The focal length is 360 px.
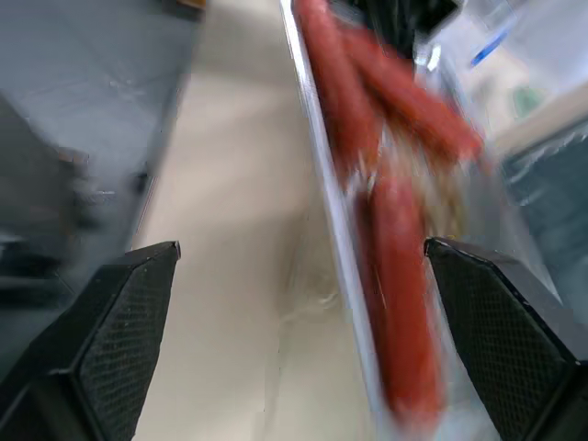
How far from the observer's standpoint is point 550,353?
0.058 metres

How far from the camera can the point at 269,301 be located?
20.7 cm

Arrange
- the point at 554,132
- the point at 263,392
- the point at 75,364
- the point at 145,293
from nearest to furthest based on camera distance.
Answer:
1. the point at 75,364
2. the point at 145,293
3. the point at 263,392
4. the point at 554,132

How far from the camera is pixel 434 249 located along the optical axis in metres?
0.100

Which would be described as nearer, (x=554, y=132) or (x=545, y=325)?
(x=545, y=325)

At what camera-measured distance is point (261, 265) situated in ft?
0.712

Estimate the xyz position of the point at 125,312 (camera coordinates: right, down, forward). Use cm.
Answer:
(-3.1, 1.7, 6.8)

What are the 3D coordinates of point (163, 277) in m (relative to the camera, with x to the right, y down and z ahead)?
(-0.031, 0.014, 0.089)

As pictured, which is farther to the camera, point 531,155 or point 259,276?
point 531,155

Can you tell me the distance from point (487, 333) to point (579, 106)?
0.275 metres

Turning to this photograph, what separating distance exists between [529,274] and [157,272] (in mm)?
80

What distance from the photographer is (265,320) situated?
0.200m

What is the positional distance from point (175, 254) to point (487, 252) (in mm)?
78

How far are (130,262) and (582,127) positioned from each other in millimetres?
324

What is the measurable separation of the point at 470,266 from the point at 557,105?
0.269 meters

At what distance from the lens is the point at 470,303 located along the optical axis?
0.079 metres

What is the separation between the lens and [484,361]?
7.4cm

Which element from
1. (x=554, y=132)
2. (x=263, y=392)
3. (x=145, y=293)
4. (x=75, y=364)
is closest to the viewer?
(x=75, y=364)

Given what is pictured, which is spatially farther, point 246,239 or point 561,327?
point 246,239

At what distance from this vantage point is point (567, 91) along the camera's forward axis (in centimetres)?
26.6

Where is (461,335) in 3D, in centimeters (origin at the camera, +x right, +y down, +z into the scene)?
(4.0, 2.7, 8.3)

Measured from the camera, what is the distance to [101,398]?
5.9 cm
